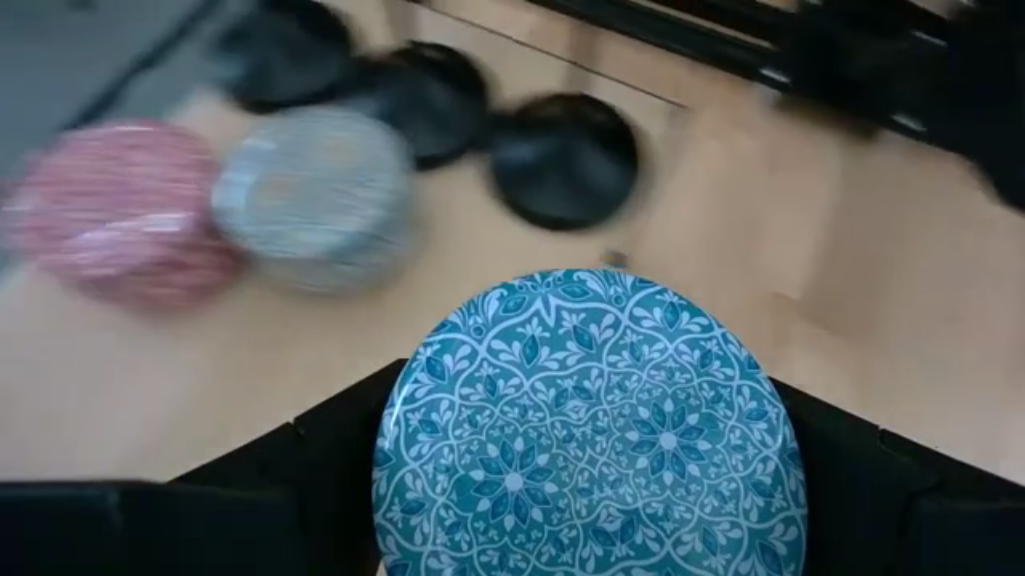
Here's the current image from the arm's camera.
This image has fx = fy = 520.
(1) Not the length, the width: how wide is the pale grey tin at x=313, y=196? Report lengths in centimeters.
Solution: 6.4 cm
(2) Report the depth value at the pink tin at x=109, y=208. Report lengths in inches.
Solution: 6.4 in
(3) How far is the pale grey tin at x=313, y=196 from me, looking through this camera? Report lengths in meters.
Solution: 0.166 m
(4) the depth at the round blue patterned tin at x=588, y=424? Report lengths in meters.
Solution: 0.074 m
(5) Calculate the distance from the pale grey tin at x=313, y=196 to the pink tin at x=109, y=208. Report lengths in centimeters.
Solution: 6.3 cm
